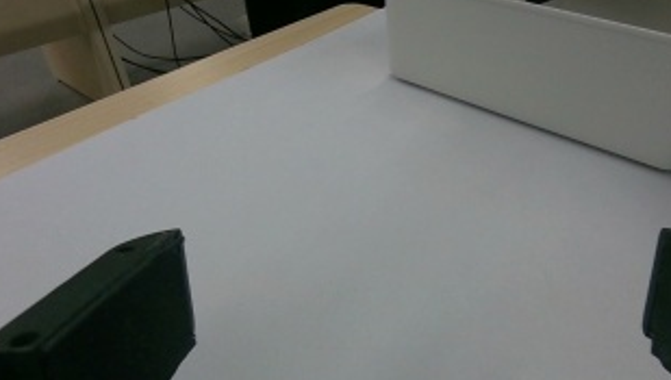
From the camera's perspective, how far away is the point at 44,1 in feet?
4.769

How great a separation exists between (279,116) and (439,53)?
14.5cm

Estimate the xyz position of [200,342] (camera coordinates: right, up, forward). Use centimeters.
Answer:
(-6.5, -7.5, 23.4)

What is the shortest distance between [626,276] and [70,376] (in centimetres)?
27.7

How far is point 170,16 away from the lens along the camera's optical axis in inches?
78.58

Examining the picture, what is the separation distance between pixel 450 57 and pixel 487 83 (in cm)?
3.8

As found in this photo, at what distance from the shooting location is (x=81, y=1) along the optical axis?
1505 millimetres

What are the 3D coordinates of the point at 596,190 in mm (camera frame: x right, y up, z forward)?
(182, 0, 312)

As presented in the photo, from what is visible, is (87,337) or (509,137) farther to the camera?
(509,137)

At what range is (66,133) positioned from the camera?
1.419 feet

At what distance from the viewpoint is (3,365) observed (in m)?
0.057

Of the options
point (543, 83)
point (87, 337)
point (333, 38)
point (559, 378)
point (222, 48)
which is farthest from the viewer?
point (222, 48)

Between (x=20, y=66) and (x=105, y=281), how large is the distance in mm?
2488

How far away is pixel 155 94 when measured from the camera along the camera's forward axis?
48.7cm

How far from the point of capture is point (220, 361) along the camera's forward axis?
0.737ft

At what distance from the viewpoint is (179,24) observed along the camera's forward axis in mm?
2166

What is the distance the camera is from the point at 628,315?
0.231m

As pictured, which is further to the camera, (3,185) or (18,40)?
(18,40)

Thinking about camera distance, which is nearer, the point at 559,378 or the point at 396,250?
the point at 559,378

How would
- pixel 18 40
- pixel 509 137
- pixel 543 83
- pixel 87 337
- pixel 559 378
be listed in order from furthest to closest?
pixel 18 40
pixel 509 137
pixel 543 83
pixel 559 378
pixel 87 337

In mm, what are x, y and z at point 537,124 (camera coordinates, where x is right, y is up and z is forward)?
(161, 52, 363)

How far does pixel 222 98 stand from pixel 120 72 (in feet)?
4.570

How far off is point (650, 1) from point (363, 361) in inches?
13.39
